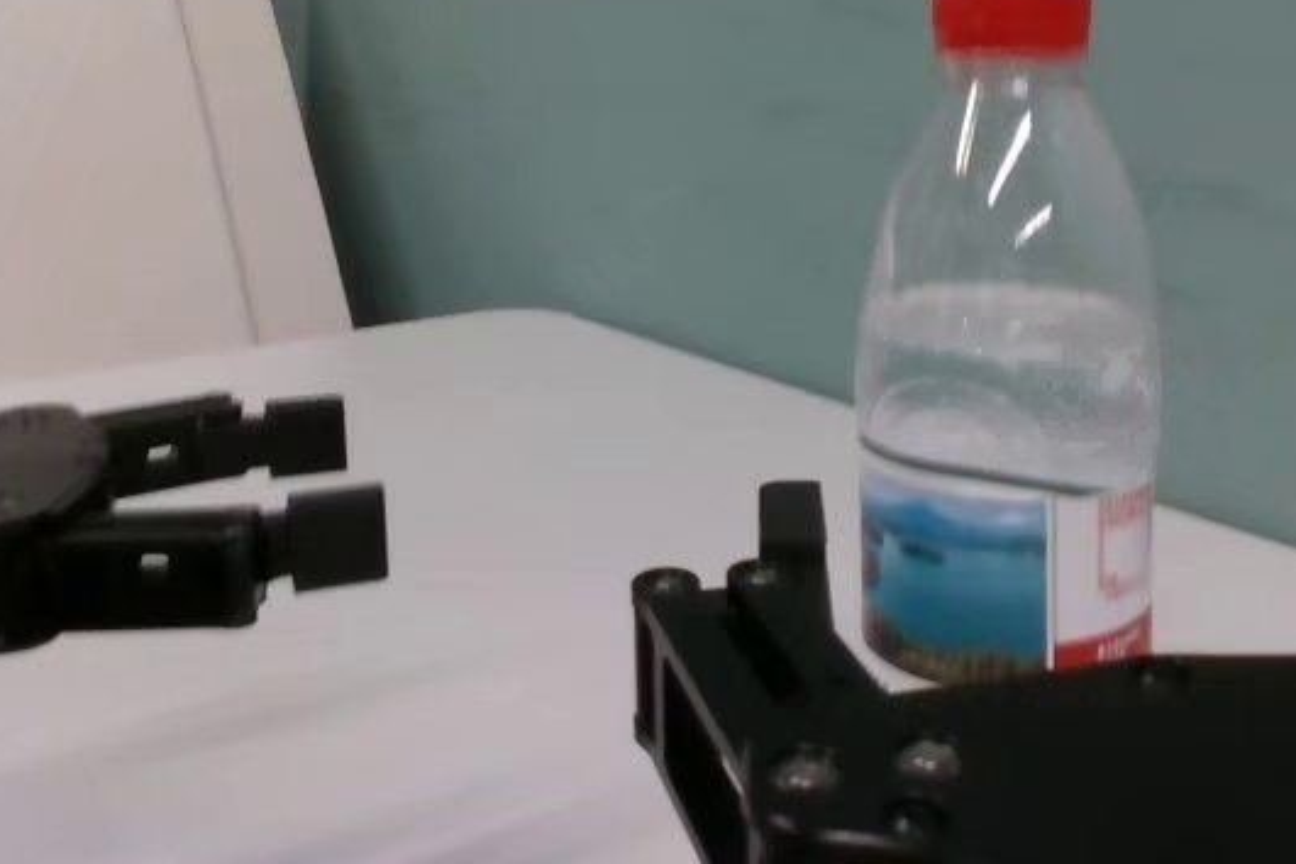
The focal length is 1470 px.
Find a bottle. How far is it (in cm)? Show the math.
Pixel: (1006, 338)
Edge pixels: (862, 322), (1153, 322)
Size in pixels = 1153 - 862 = 291 px
Physical size ~ 5.9 cm
Depth = focal length * physical size / size in pixels = 1470 * 5.9 / 291 = 29.8 cm
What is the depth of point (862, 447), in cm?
31.3
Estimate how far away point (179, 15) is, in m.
1.14
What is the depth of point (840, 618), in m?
0.52
